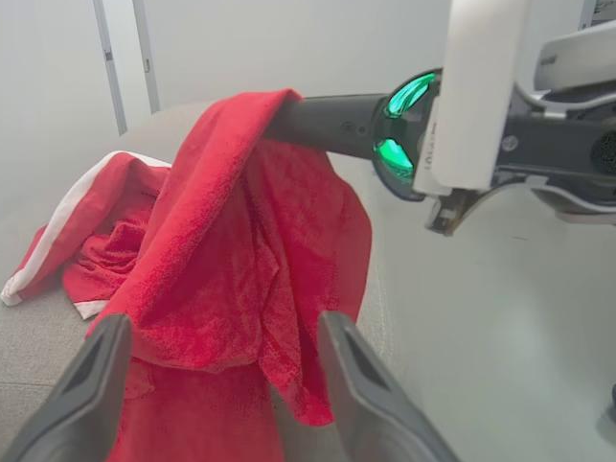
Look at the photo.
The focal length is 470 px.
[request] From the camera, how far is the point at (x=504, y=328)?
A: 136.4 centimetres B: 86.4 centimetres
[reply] B
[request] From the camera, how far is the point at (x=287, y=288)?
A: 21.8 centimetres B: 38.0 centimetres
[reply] A
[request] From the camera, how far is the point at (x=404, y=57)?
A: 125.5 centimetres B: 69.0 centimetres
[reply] A
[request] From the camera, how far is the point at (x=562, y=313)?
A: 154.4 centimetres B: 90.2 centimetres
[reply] B
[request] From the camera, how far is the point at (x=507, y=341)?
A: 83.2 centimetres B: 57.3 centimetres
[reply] A
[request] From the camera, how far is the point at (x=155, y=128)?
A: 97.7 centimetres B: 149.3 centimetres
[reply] A
